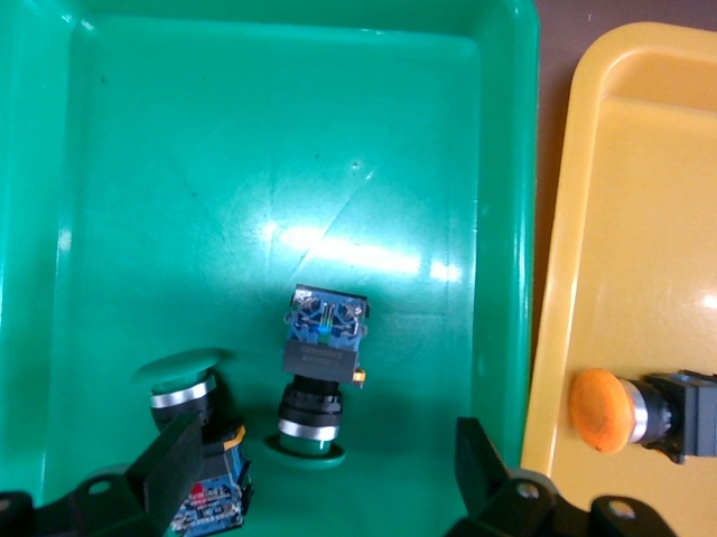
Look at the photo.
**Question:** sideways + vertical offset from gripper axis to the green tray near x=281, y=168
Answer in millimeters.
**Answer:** Left by 29 millimeters; up by 105 millimeters

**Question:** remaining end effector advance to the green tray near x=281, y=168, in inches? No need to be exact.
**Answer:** 3 inches

